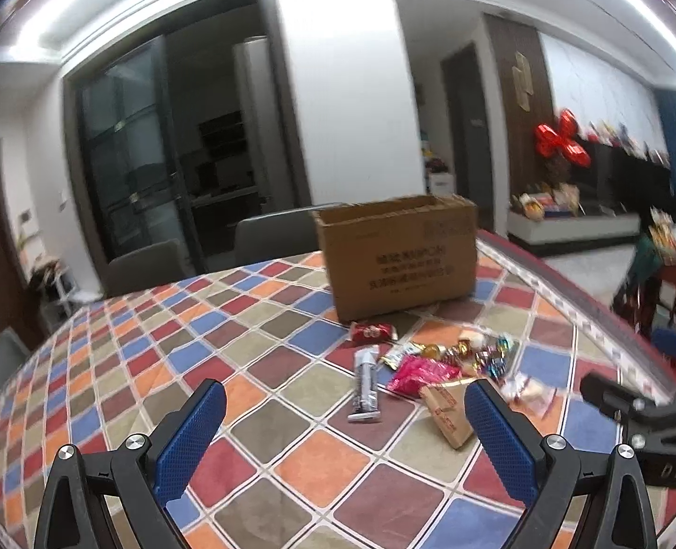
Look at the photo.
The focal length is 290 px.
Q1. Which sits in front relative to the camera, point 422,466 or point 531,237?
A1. Point 422,466.

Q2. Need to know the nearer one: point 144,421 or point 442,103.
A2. Point 144,421.

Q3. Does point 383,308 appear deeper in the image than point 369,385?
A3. Yes.

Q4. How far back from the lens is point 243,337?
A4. 44.2 cm.

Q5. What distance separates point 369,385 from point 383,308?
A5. 15.6 cm.

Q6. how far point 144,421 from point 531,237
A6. 253.9 cm.

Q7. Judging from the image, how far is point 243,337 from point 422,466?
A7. 33.6 cm.

